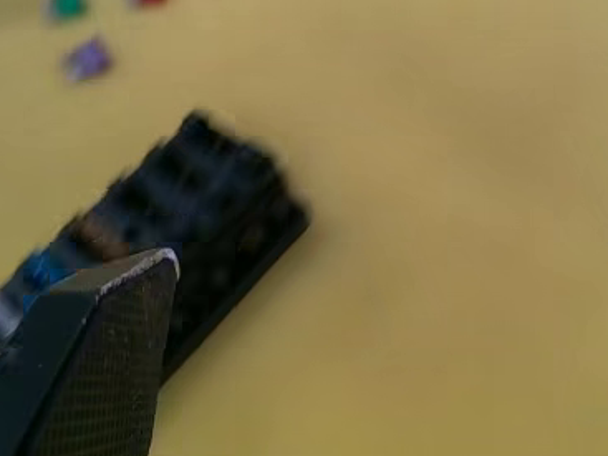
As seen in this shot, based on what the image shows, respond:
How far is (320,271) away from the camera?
0.698 ft

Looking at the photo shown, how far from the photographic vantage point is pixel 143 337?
0.09 m

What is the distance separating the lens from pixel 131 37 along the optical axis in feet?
0.94

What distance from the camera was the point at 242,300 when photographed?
0.21 meters

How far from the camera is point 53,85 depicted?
27.2 cm

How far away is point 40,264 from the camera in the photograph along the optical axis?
7.10 inches

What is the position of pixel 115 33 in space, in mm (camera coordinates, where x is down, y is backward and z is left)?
(-85, -287, 83)

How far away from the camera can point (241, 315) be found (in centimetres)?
20.5

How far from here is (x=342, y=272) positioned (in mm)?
211

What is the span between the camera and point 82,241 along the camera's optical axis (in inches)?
7.38
